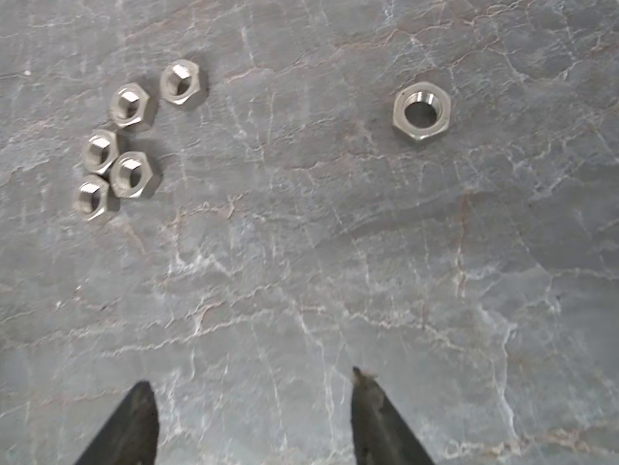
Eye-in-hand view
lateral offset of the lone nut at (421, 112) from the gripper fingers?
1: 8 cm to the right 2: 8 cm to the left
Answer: 1
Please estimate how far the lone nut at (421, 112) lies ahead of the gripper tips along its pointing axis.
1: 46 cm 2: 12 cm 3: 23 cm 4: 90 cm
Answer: 2
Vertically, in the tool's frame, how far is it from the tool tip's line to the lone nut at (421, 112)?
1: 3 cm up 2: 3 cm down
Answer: 1
